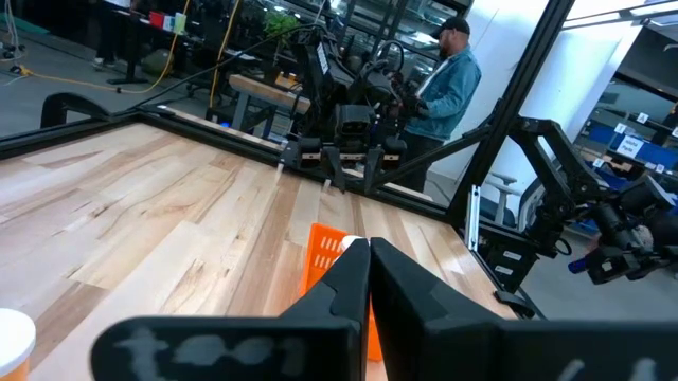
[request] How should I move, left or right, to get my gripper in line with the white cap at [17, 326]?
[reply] left
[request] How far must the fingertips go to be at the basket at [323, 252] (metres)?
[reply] 0.326
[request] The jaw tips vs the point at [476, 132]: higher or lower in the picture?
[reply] lower
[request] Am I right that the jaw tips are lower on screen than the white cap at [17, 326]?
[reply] no
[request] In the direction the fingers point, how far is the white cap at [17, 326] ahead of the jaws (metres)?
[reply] 0.047
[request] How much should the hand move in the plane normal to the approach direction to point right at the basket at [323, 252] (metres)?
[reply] left by 0.034; down by 0.158
